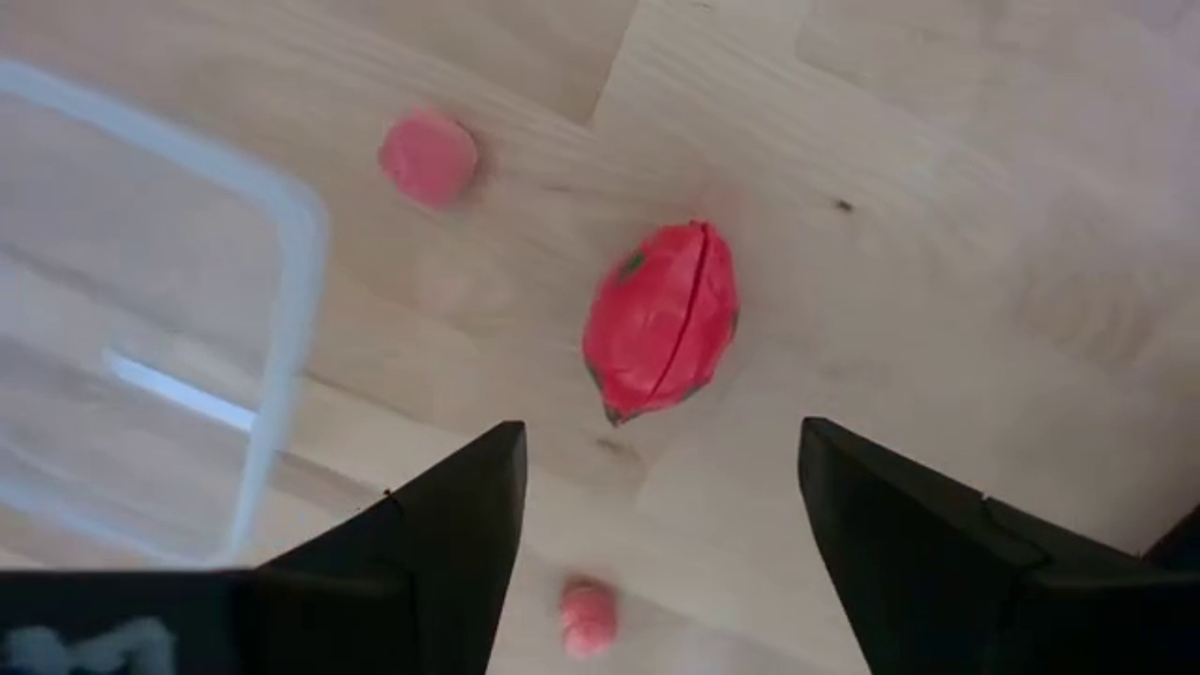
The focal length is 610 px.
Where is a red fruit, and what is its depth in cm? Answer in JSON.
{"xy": [664, 306], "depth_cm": 18.8}
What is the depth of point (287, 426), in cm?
27.2
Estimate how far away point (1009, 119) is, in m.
0.192
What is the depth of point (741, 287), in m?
0.225
